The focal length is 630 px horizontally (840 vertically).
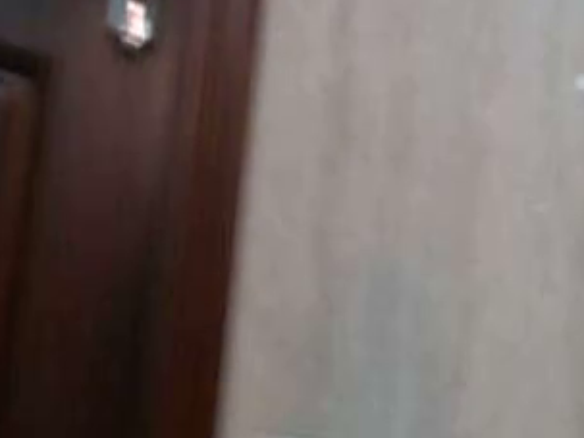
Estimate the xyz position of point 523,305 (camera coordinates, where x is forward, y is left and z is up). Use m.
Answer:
(0.723, -0.274, -0.077)

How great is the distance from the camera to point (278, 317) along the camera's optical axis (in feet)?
2.084

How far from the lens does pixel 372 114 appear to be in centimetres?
69.7

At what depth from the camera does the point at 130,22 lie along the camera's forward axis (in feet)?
2.373

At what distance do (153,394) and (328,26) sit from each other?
1.132 feet

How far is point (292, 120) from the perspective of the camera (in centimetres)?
66.8

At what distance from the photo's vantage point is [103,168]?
27.85 inches

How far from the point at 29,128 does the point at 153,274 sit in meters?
0.210

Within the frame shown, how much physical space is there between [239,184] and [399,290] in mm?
192

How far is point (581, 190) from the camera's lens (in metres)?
0.771

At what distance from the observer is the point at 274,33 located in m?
0.676

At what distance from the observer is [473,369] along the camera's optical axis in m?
0.693

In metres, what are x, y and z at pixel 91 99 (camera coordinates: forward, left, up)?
(0.714, 0.216, 0.096)

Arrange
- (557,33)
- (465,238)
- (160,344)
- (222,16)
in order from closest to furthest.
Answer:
1. (160,344)
2. (222,16)
3. (465,238)
4. (557,33)

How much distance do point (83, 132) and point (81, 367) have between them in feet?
0.623

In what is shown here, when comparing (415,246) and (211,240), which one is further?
(415,246)

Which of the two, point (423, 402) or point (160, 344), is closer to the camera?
point (160, 344)

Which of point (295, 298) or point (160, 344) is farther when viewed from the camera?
point (295, 298)

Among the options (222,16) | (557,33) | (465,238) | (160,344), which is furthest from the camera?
(557,33)

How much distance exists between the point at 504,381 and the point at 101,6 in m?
0.550

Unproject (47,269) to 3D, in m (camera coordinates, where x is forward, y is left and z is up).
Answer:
(0.677, 0.254, -0.041)

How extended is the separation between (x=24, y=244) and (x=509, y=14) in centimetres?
58.9

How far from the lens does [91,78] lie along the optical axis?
2.353 feet
